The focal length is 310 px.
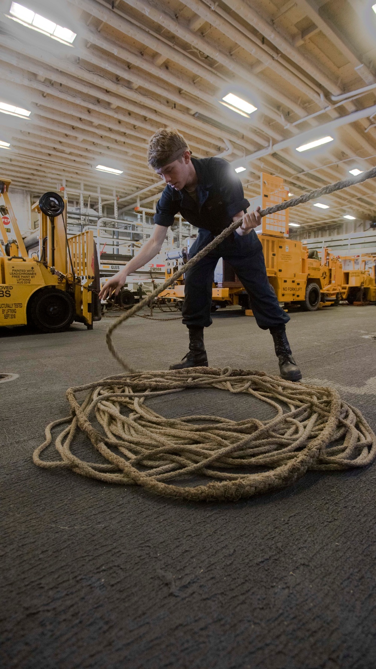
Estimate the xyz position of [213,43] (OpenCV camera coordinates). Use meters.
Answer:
(0.38, -4.38, 4.70)

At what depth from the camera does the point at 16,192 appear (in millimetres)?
10672

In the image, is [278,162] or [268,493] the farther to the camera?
[278,162]

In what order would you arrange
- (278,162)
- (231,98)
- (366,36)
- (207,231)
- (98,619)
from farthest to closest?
(278,162) → (231,98) → (366,36) → (207,231) → (98,619)

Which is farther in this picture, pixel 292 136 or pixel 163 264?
pixel 163 264

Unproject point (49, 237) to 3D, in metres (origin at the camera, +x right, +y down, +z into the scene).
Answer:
(-1.95, -1.37, 4.42)

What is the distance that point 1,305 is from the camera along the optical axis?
3.84 metres

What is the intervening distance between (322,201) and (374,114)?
669 centimetres

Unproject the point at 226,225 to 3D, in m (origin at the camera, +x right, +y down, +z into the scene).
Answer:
(0.23, -0.65, 1.86)

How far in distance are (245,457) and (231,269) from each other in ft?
20.0

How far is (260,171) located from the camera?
31.3ft

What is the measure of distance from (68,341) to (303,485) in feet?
10.3

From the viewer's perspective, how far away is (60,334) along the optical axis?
161 inches

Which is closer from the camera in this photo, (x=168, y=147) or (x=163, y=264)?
(x=168, y=147)

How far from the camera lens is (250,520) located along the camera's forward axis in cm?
72

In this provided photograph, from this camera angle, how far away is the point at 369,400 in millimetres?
1497

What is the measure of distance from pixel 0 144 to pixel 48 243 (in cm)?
506

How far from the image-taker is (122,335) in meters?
3.95

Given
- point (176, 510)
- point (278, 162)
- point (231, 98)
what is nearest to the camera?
point (176, 510)

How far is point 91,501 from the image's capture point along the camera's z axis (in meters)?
0.79

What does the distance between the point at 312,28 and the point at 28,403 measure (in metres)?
6.12

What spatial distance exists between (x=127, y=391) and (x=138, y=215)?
13.5 m

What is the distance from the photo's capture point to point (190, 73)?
5.52 m
